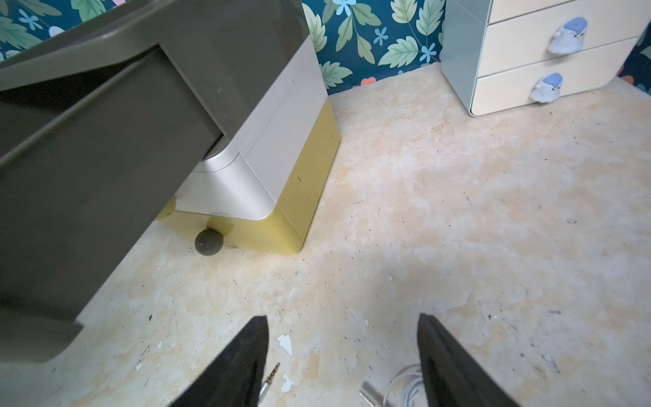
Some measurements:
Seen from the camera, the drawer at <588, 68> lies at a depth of 0.28m.
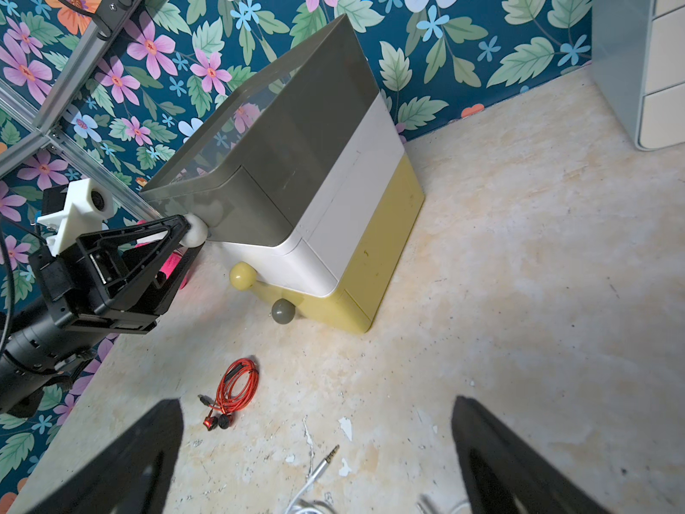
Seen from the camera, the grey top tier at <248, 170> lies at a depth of 0.20m.
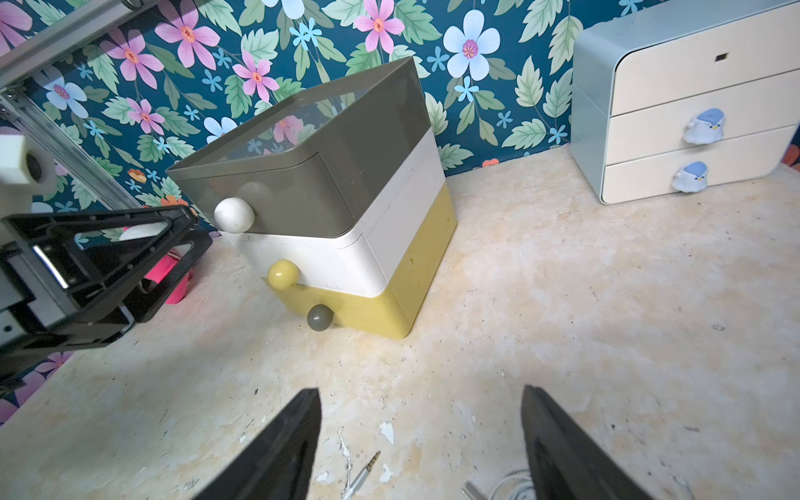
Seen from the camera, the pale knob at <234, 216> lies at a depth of 0.23m.
